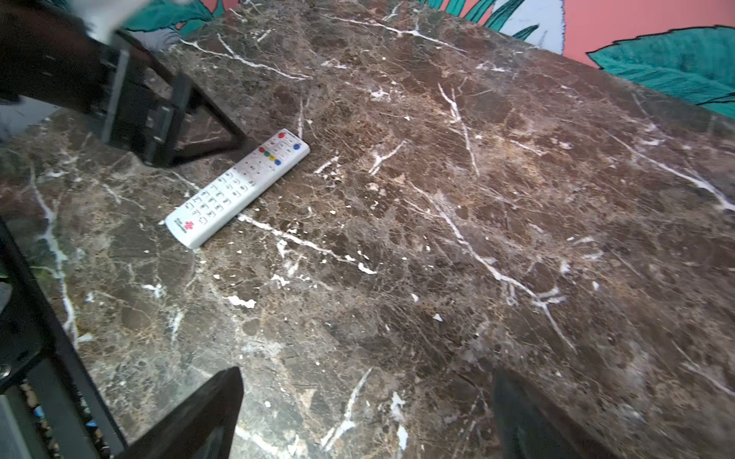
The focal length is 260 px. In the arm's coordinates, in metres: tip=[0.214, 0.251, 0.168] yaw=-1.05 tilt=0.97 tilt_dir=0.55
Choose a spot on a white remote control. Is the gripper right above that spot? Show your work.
White remote control: pixel (218, 203)
Where the gripper would land: (369, 387)
Offset right in the picture ≈ -0.172 m
Offset up in the picture ≈ 0.178 m
Picture right, in the arm's axes = (cos(yaw), sin(yaw)) = (cos(-1.05), sin(-1.05)) = (0.498, -0.867)
Picture up, in the arm's axes = (-sin(yaw), cos(yaw)) = (0.867, 0.498)
Move = offset right · picture right + offset up · picture up = -0.172 · (0.498, -0.867) + 0.178 · (0.867, 0.498) = (0.069, 0.238) m
New position = tip + move = (0.214, 0.251) + (0.069, 0.238) = (0.283, 0.489) m
Length of the move = √(0.069² + 0.238²) = 0.248 m
Lined up (within 0.02 m)? 0.248 ≥ 0.02, so no
